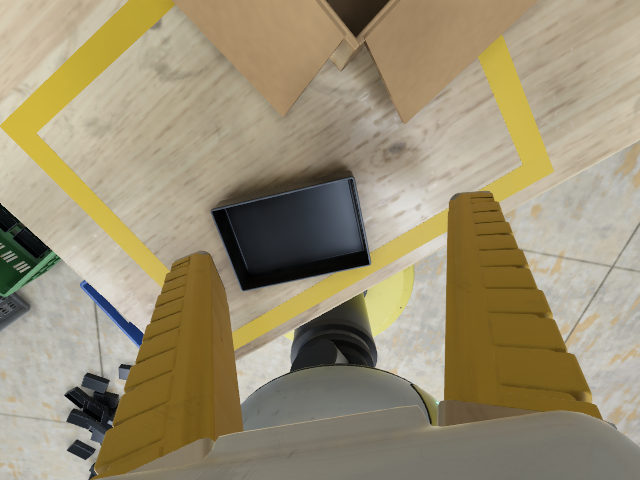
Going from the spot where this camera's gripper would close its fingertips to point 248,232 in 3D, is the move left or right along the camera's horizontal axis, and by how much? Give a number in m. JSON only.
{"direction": "left", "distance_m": 0.057}

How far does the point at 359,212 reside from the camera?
20.6cm

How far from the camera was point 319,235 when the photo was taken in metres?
0.233

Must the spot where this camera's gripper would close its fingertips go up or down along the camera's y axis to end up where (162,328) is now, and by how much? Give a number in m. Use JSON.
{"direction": "down", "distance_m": 0.025}

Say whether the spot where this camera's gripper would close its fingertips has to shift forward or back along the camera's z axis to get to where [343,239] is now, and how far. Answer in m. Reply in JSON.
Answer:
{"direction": "forward", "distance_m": 0.066}

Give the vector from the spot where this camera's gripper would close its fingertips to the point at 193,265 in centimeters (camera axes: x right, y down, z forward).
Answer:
(-6.4, 0.8, -1.8)

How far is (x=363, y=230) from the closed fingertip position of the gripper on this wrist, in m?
0.049

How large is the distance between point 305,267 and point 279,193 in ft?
0.210

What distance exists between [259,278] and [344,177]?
0.328 feet

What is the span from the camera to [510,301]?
77 mm

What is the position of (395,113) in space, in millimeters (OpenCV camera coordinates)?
(48, -80, 202)

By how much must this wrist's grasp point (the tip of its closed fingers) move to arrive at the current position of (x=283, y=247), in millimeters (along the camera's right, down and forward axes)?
(-32, 2, 68)

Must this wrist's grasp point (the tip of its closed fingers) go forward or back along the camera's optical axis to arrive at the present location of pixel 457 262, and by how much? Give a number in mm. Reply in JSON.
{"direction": "back", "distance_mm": 66}

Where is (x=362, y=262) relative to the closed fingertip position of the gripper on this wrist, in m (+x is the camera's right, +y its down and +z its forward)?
(0.025, 0.012, 0.057)

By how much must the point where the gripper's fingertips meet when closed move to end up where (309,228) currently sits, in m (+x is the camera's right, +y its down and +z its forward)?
(-0.013, -0.012, 0.062)

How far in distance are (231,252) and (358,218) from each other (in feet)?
0.302

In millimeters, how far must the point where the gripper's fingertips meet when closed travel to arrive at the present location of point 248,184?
86

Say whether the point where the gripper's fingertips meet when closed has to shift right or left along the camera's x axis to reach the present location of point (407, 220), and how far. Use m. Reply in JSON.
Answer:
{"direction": "right", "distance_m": 0.058}

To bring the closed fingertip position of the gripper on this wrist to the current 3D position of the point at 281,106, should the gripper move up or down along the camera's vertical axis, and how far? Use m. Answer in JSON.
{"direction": "up", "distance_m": 0.073}

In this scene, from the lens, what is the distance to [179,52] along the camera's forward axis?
189mm
